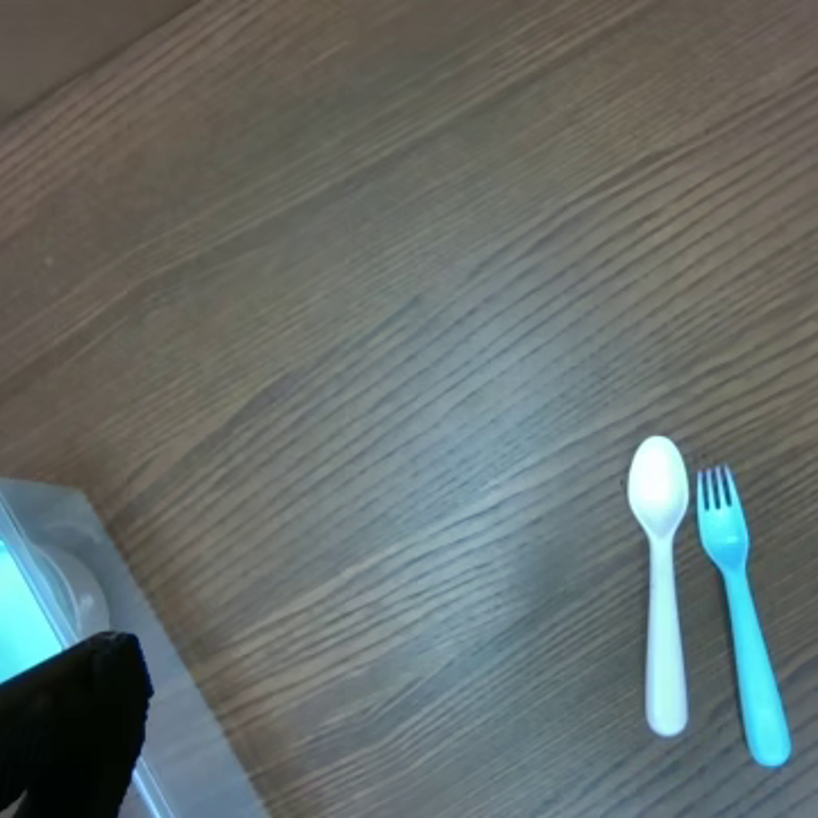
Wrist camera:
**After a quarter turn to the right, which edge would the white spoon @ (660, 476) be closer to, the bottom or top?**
bottom

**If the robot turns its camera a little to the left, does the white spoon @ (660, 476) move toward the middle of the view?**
no

